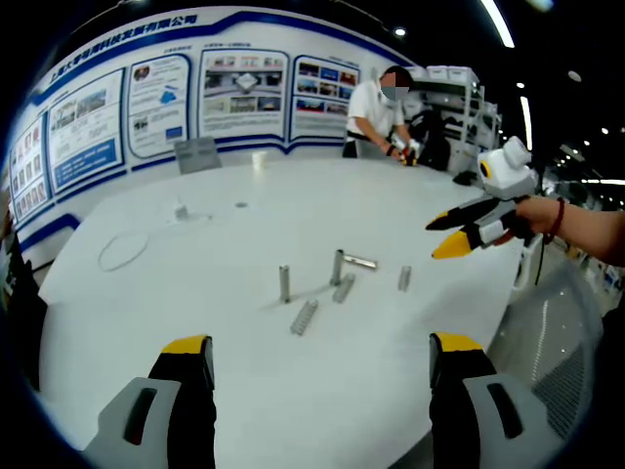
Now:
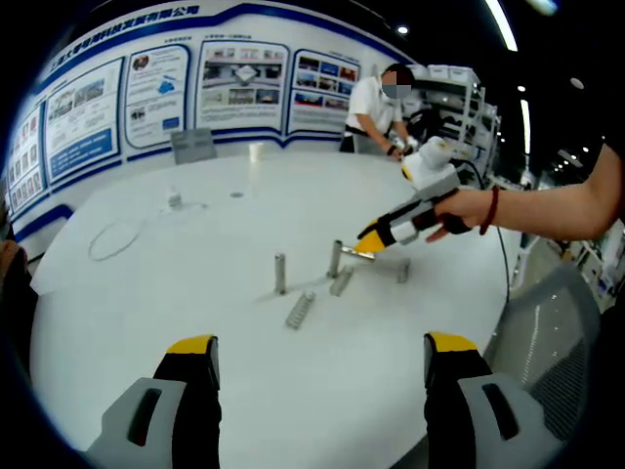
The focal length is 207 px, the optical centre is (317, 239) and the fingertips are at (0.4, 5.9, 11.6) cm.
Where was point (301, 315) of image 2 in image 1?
[305, 322]
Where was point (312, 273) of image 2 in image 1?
[316, 281]
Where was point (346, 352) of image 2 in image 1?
[348, 356]
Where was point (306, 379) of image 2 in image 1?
[309, 382]
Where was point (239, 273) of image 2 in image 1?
[245, 282]
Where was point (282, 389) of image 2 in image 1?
[286, 391]
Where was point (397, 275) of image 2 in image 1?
[399, 281]
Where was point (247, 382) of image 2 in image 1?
[250, 386]
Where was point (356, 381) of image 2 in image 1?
[359, 384]
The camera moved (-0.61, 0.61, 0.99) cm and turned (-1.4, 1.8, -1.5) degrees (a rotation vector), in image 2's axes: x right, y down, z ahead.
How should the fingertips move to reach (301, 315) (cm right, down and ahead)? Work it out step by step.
Match in image 1: (305, 322)
Lens distortion: small
Corrected for the turn = (305, 322) rotated by (1.4, -1.8, 1.5) degrees = (297, 316)
Shift in x = 297 - 301 = -4 px, too small to triangulate
Depth by eye ≈ 23.0 cm
Right of the camera ≈ -1.9 cm
Down from the camera ≈ 8.9 cm
From the fingertips = (right, down, depth) - fingertips = (-1.9, 8.9, 23.0) - (0.4, 5.9, 11.6) = (-2.3, 3.0, 11.4) cm
Between the fingers? no
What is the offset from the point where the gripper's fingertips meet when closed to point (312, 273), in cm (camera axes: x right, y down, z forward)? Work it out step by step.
Match in image 1: (316, 281)
Lens distortion: small
Corrected for the turn = (316, 281) rotated by (1.4, -1.8, 1.5) degrees = (308, 276)
Shift in x = 308 - 312 = -4 px, too small to triangulate
Depth by eye ≈ 29.9 cm
Right of the camera = (x - centre x) * depth / focal length = (312 - 317) * 29.9 / 207 = -0.7 cm
Down from the camera = (y - centre y) * depth / focal length = (273 - 239) * 29.9 / 207 = 4.9 cm
From the fingertips = (right, down, depth) - fingertips = (-0.7, 4.9, 29.9) - (0.4, 5.9, 11.6) = (-1.1, -1.0, 18.3) cm
Between the fingers? no
